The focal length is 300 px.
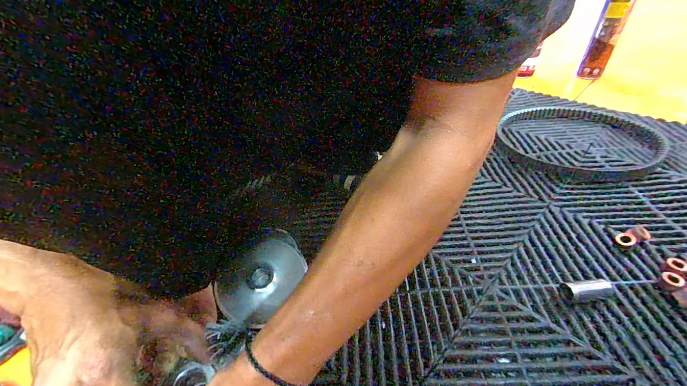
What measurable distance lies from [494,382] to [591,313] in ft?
0.472

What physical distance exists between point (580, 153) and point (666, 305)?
0.319 metres

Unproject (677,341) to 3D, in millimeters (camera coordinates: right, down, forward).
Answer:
(348, 156, 310)

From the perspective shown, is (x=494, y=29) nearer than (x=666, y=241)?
Yes

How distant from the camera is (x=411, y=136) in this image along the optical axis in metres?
0.221

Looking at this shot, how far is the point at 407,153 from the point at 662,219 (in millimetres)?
501

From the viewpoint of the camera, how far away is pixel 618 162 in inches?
21.23

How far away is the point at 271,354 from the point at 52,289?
0.160m

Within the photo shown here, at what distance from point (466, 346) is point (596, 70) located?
0.879 m

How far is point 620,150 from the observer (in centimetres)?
57.2

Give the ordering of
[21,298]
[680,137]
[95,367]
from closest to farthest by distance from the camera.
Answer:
[95,367]
[21,298]
[680,137]

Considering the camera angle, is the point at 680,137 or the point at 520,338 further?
the point at 680,137

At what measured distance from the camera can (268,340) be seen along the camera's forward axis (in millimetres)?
198

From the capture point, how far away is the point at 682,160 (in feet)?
1.777

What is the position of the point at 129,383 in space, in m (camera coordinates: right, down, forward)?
(-0.132, 0.117, 0.182)

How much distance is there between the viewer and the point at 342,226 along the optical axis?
0.705 ft

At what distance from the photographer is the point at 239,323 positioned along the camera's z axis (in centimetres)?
34.0

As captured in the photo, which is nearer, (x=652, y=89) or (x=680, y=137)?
(x=680, y=137)

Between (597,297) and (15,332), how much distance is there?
707 millimetres

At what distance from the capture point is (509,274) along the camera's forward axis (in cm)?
38.9

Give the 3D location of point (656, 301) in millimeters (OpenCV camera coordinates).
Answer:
(365, 127, 347)

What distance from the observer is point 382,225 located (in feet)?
0.666

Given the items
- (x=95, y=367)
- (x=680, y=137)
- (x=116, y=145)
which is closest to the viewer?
(x=95, y=367)
